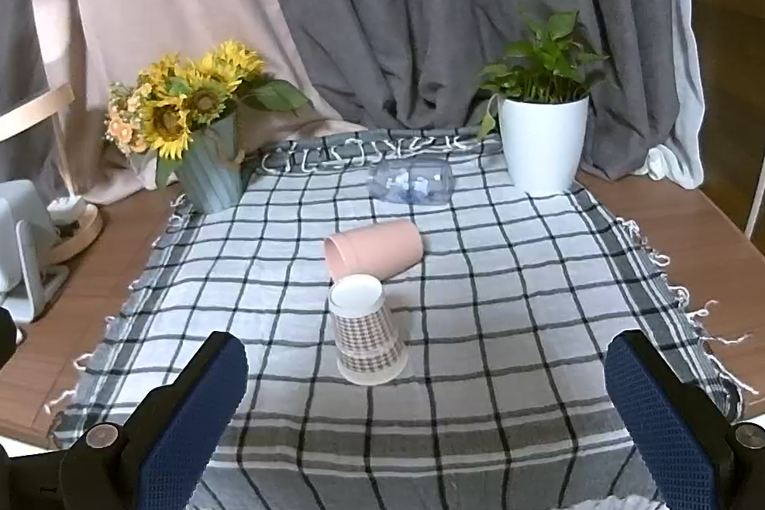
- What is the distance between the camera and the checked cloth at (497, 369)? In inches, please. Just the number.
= 17.2
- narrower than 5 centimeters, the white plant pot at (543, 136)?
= No
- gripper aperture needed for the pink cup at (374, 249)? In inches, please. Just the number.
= 2.6
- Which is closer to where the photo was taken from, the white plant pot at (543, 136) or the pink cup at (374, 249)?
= pink cup
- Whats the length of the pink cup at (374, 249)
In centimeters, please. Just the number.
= 12.3
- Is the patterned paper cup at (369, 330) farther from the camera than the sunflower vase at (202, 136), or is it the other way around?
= sunflower vase
